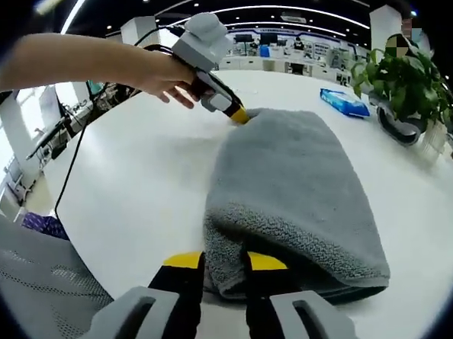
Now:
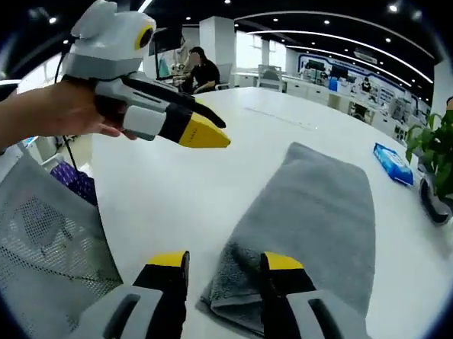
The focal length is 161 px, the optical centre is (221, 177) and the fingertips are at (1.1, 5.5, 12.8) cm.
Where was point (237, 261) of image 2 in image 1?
[223, 232]
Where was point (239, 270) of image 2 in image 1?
[229, 240]
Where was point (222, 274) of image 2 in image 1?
[214, 252]
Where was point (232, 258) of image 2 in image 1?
[217, 231]
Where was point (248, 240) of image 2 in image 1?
[227, 204]
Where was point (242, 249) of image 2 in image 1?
[223, 216]
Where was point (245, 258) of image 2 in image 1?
[230, 224]
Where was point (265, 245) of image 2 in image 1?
[245, 204]
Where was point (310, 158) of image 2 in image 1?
[261, 115]
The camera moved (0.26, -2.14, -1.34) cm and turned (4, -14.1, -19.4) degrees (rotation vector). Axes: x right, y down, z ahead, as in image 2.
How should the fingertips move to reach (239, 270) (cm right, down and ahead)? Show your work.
Same point in image 1: (229, 240)
Lens distortion: too large to triangulate
Estimated depth ≈ 13.7 cm
Right of the camera ≈ 1.7 cm
Down from the camera ≈ 9.0 cm
Offset = (right, down, depth) - fingertips = (1.7, 9.0, 13.7) - (1.1, 5.5, 12.8) = (0.6, 3.5, 0.9) cm
Between the fingers? no
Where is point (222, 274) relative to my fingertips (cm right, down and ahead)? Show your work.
Same point in image 1: (214, 252)
Lens distortion: too large to triangulate
Estimated depth ≈ 13.7 cm
Right of the camera ≈ 0.0 cm
Down from the camera ≈ 9.6 cm
Offset = (right, down, depth) - fingertips = (0.0, 9.6, 13.7) - (1.1, 5.5, 12.8) = (-1.1, 4.1, 0.9) cm
Between the fingers? no
